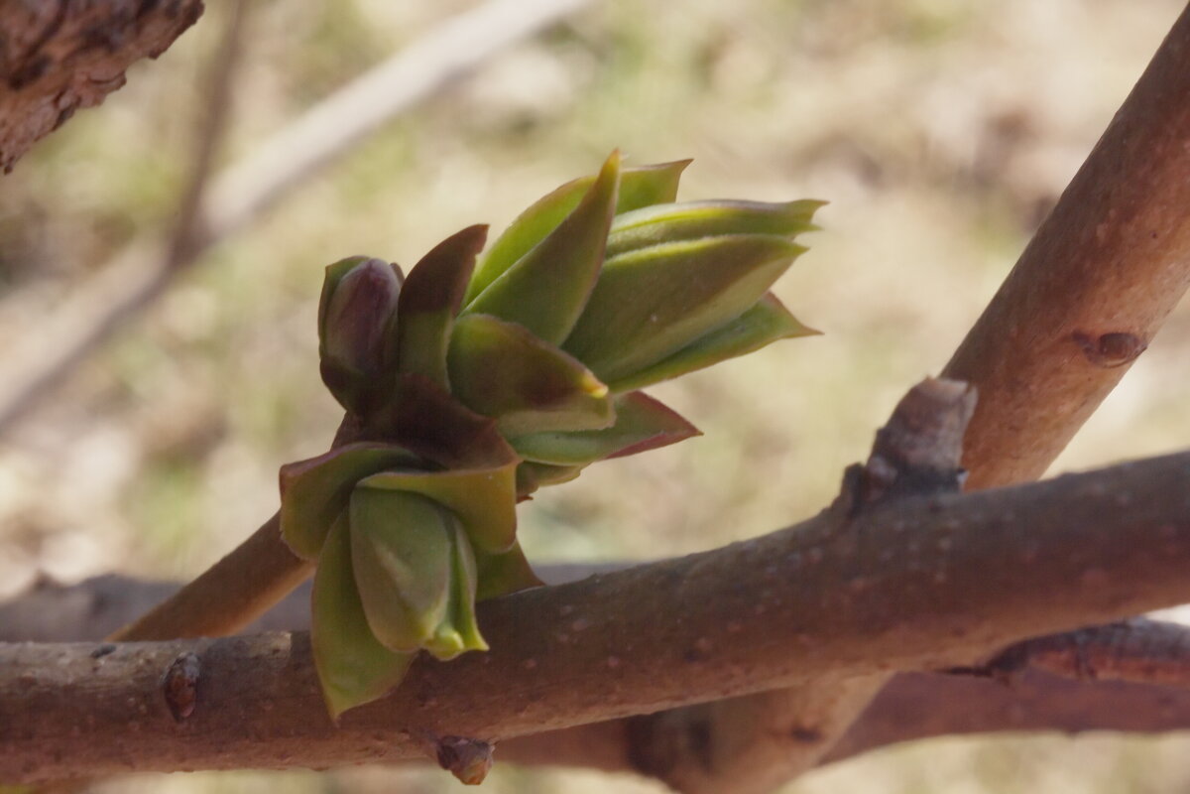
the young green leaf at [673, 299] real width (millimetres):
5
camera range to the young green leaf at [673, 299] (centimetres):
9
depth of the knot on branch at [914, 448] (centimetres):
8
